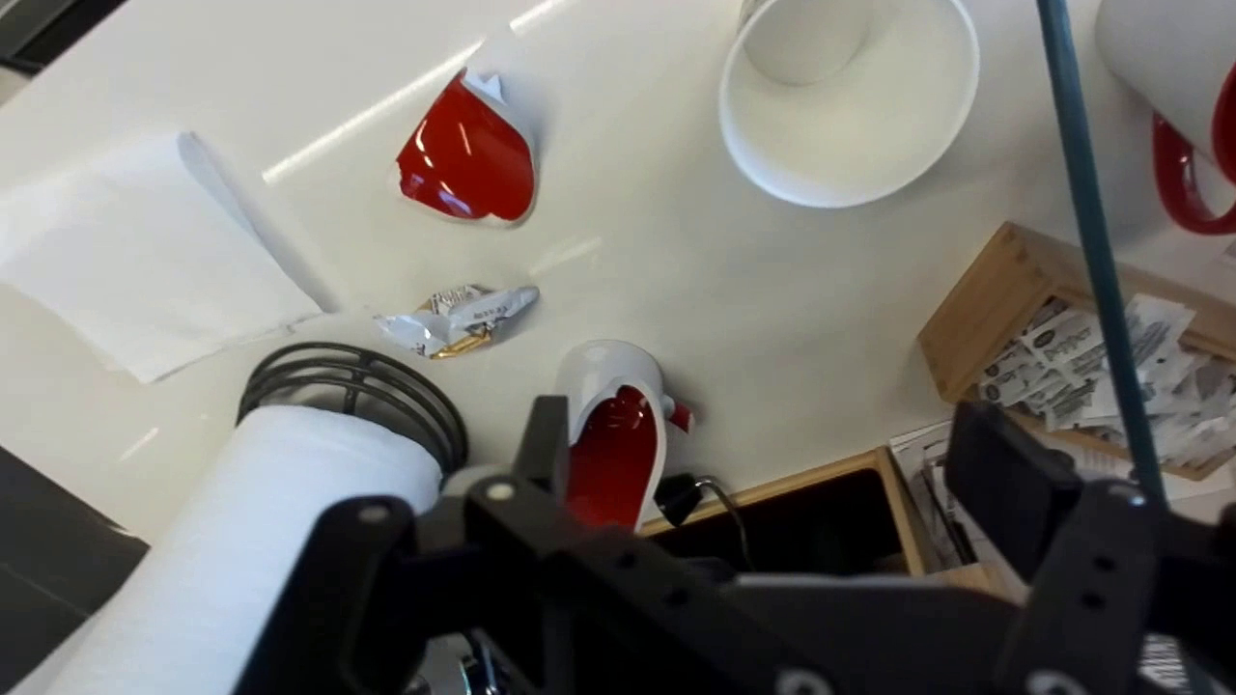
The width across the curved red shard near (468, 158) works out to 6.6cm.
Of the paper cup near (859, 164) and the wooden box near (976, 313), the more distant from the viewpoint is the wooden box.
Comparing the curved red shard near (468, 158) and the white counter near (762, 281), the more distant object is the white counter.
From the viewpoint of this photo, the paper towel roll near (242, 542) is 37.8cm away.
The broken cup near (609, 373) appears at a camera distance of 43.7cm.
